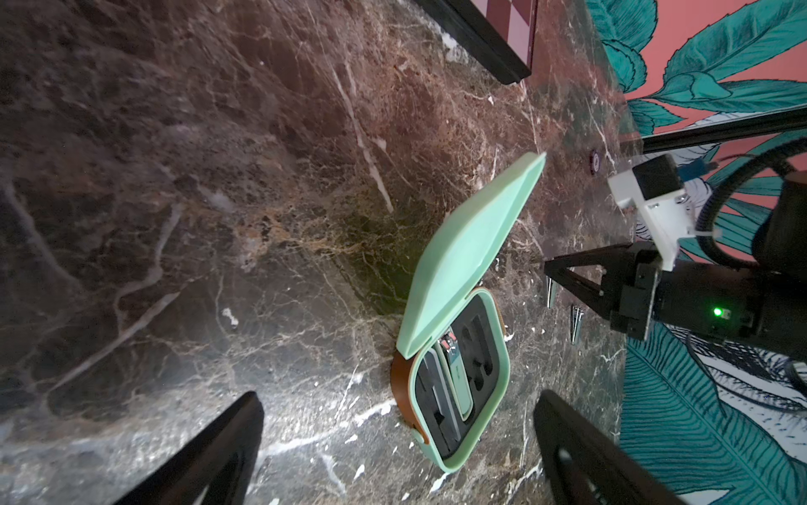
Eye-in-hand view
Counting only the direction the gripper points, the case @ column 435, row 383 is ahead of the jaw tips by 0.074 metres.
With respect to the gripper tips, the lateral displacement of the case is 0.027 metres right.
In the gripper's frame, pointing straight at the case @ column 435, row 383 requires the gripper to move down.
